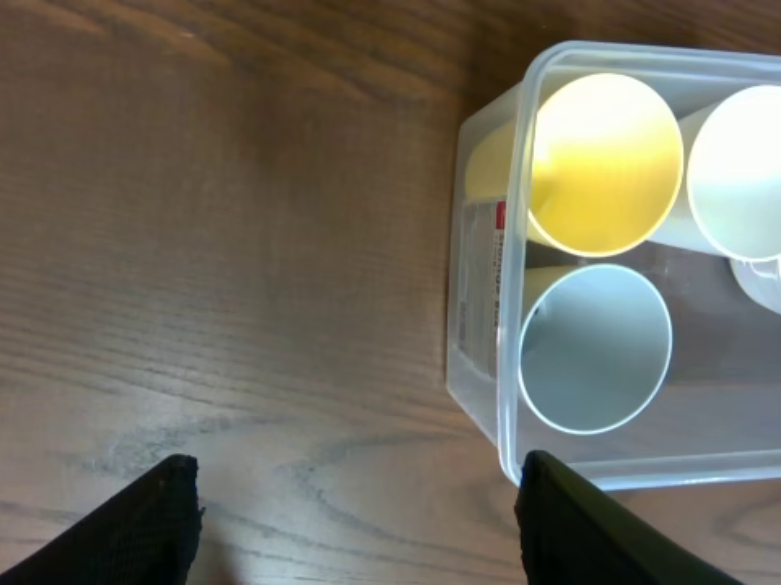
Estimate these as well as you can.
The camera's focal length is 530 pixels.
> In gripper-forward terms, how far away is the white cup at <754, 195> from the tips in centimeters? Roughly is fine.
Roughly 17 cm
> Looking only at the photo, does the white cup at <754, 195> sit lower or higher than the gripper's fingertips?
Higher
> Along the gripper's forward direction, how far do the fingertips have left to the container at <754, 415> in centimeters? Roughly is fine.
Roughly 22 cm
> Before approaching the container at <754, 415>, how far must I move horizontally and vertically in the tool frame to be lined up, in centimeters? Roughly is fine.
Right 28 cm, then down 17 cm
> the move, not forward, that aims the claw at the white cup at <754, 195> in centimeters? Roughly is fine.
Right 19 cm, then up 0 cm
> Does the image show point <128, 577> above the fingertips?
No
